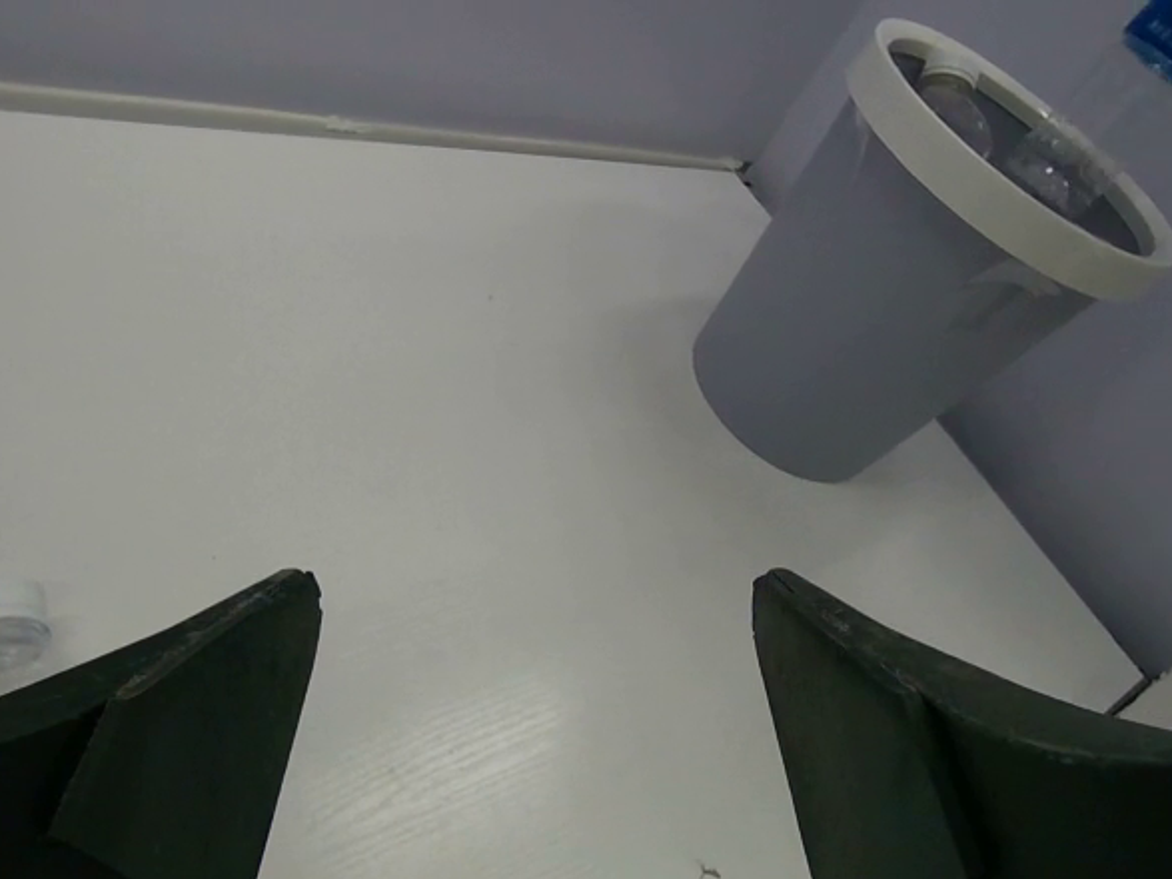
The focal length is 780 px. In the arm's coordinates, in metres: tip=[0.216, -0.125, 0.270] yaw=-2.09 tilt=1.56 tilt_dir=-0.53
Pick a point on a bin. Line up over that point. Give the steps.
Bin: at (905, 274)
Spot straight below the gripper: (311, 874)
Offset right in the picture ≈ 0.279 m
Offset up in the picture ≈ 0.339 m
Picture right, in the arm's axes = (cos(yaw), sin(yaw)) = (cos(-2.09), sin(-2.09)) = (-0.496, -0.868)
Picture up, in the arm's axes = (-sin(yaw), cos(yaw)) = (0.868, -0.496)
Move = offset right × picture right + offset up × picture up = 0.279 × (-0.496, -0.868) + 0.339 × (0.868, -0.496) = (0.156, -0.410) m
Target = tip + move = (0.216, -0.125) + (0.156, -0.410) = (0.372, -0.535) m
Length of the move = √(0.156² + (-0.410)²) = 0.439 m
Lined up to begin with (within 0.02 m)? 0.439 ≥ 0.02, so no
